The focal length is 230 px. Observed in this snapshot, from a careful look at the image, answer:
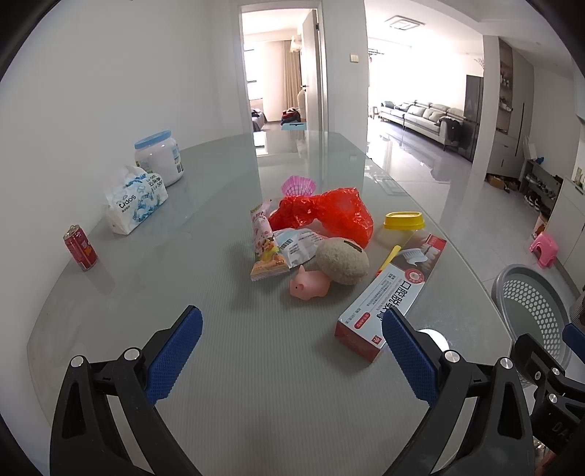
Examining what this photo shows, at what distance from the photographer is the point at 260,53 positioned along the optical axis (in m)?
4.216

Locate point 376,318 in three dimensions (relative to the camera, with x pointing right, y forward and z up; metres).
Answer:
(0.081, 0.200, -0.071)

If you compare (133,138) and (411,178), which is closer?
(133,138)

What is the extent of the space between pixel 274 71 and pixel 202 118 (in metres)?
4.650

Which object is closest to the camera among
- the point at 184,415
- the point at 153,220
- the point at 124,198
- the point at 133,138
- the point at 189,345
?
the point at 189,345

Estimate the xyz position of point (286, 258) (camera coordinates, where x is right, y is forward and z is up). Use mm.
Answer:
(-7, 277, -16)

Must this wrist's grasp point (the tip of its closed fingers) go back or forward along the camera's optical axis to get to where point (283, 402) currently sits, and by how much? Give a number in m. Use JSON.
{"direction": "forward", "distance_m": 0.046}

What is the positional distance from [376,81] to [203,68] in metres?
5.851

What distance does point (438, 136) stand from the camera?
3437 millimetres

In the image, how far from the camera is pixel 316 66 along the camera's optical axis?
1843 mm

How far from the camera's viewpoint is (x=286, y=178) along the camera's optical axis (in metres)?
0.559

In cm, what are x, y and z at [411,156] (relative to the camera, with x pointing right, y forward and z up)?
(189.7, 301.6, 140.3)

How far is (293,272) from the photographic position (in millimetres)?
307

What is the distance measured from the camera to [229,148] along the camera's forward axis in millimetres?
860

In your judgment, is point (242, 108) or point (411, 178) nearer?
point (242, 108)

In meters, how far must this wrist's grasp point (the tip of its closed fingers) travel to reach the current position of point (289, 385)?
0.119

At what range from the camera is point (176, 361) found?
0.075 meters

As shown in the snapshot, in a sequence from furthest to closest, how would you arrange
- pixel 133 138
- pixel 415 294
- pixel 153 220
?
pixel 133 138 → pixel 153 220 → pixel 415 294

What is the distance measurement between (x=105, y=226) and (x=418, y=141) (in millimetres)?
5132

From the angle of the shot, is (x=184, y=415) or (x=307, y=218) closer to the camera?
(x=184, y=415)

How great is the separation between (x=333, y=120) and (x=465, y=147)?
3.103 m

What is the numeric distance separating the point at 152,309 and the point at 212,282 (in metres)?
0.100

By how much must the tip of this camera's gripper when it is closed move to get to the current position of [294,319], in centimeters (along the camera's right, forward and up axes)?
(0.2, 12.0, -5.1)

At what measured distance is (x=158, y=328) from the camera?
24.0cm

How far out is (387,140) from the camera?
3.728 meters

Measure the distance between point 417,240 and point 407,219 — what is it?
0.046 meters

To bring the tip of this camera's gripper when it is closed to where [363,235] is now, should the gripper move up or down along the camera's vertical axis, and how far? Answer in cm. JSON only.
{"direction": "up", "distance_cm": 4.9}
